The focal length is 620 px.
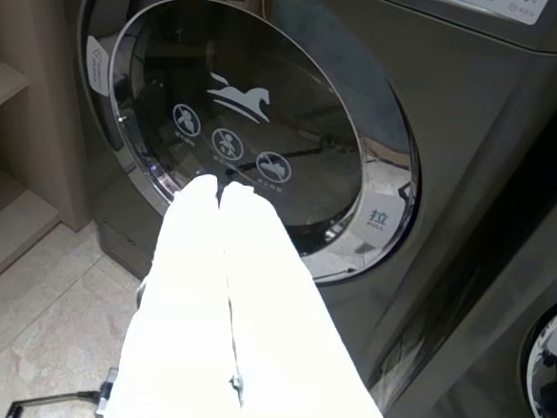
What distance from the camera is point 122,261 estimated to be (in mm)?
1373

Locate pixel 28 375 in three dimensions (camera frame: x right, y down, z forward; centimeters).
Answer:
(-51.4, 34.3, 120.7)

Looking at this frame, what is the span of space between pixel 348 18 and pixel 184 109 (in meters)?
0.324

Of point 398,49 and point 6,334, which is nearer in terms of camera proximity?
point 398,49

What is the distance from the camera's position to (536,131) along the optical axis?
683 millimetres

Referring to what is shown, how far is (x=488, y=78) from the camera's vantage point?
639 millimetres

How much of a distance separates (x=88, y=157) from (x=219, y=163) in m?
0.347

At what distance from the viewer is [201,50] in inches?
32.30

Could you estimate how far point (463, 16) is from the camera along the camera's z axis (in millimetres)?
606

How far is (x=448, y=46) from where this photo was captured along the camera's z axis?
631 millimetres

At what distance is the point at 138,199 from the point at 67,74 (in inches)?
9.94

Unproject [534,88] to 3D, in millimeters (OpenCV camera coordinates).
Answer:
(230, -110, 633)

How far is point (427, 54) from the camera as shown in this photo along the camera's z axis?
2.124 ft

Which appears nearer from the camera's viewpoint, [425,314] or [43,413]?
[425,314]

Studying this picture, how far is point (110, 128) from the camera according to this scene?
1013 millimetres

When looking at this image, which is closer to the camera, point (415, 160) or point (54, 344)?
point (415, 160)

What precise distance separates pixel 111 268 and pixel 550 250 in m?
0.945

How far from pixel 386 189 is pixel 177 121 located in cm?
32.7

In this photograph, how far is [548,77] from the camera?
62.2 cm

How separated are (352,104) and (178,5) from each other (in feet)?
0.822

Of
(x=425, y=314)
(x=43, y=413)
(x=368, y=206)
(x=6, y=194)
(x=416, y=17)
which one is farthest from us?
(x=6, y=194)

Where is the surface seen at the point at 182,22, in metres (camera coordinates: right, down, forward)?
(-0.125, -0.239, 0.802)

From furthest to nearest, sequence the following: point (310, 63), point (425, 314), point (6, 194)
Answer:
point (6, 194), point (425, 314), point (310, 63)
